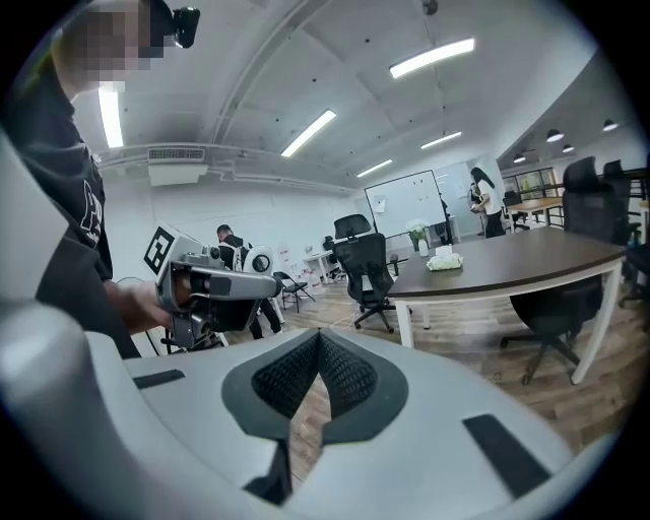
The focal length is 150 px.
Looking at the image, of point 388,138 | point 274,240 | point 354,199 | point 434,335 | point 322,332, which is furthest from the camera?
point 354,199

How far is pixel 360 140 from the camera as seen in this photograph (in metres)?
3.991

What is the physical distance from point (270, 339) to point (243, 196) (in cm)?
383.6

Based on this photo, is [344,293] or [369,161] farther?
[369,161]

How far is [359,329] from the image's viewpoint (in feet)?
5.412

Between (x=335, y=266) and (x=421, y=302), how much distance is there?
3.969m

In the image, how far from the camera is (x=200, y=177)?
251.7cm

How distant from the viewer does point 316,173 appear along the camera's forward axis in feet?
14.780

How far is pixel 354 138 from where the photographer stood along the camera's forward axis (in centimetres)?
385.3

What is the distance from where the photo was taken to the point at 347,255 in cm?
149.6

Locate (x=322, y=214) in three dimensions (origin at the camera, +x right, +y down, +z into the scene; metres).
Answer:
(-0.010, -1.297, 4.842)

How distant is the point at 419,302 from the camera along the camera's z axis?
23.19 inches

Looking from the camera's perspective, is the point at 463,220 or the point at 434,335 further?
the point at 463,220

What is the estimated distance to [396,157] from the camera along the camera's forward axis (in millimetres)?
4534

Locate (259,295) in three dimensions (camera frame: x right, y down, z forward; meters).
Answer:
(-0.071, 0.045, 0.163)

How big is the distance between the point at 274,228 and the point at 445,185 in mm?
5526

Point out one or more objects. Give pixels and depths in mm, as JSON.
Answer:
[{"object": "pack", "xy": [443, 262], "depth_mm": 672}]

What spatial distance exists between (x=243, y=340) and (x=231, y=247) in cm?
146.5
